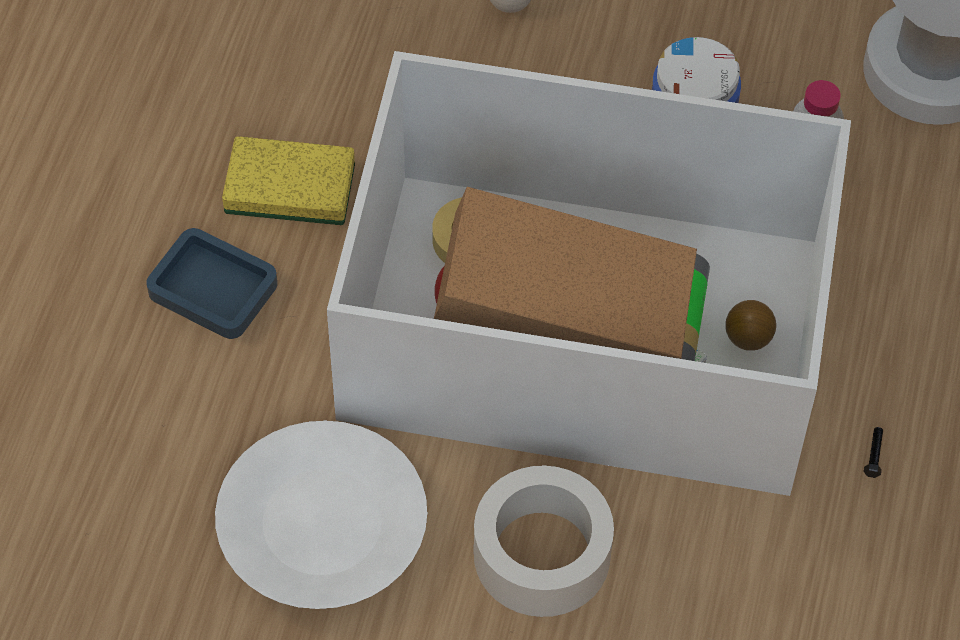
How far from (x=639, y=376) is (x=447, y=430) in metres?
0.201

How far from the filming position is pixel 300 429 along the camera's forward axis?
1.962 m

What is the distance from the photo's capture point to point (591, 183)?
2075 millimetres

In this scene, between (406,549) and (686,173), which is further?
(686,173)

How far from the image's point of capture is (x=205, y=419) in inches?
78.25

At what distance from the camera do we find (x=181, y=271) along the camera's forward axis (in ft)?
6.768

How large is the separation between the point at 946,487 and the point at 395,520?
0.453 m

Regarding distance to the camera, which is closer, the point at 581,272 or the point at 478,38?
the point at 581,272

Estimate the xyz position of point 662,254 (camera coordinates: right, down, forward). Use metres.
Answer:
(0.146, -0.053, 1.916)

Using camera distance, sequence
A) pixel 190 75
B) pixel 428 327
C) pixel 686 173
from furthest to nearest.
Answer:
pixel 190 75 > pixel 686 173 > pixel 428 327

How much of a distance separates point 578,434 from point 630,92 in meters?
0.284

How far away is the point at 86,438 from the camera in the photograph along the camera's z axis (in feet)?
6.486

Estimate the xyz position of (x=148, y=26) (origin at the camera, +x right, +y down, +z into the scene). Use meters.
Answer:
(-0.307, -0.272, 2.212)

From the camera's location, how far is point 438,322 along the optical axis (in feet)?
6.036

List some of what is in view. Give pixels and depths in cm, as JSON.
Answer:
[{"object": "ball", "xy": [750, 325], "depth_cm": 199.3}]

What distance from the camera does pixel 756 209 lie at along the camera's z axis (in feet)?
6.765

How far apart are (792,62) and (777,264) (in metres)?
0.227

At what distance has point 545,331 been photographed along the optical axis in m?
1.876
